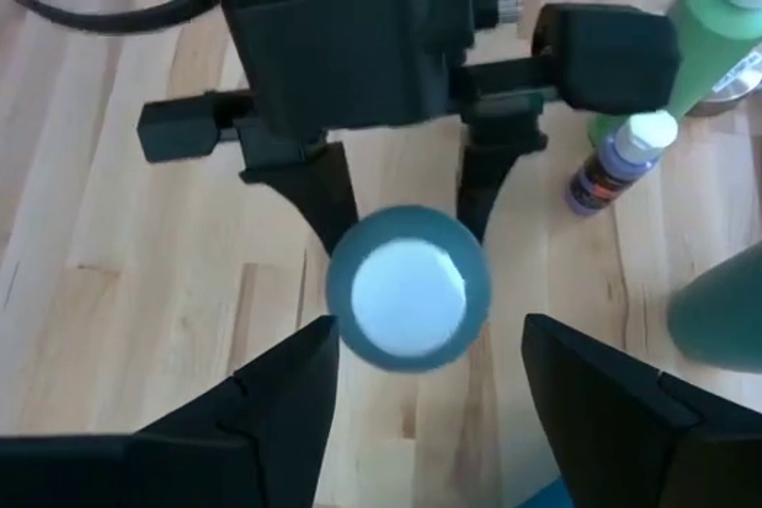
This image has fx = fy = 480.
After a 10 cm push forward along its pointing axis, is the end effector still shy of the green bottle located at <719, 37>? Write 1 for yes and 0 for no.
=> 1
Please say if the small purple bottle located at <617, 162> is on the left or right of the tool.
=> For the small purple bottle located at <617, 162>, it's right.
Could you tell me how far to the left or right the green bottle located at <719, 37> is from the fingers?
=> Close to 15.3 cm right.
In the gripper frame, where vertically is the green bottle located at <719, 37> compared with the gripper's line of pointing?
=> A correction of 7.8 cm up.
